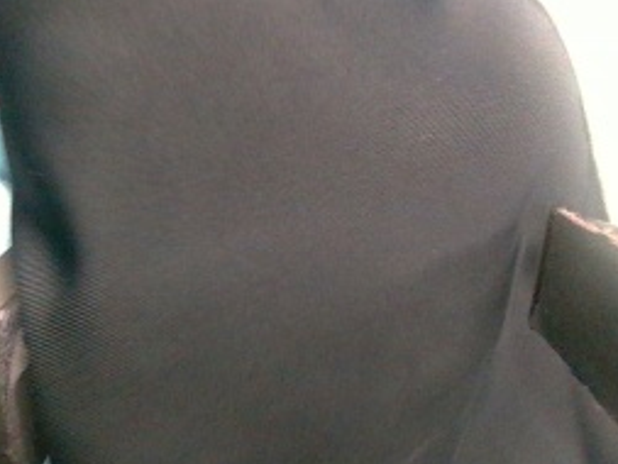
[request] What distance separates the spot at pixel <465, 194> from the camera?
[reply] 0.104 m
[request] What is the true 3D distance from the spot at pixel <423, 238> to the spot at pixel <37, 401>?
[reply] 0.071 m
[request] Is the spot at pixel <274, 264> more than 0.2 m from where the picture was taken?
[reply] no
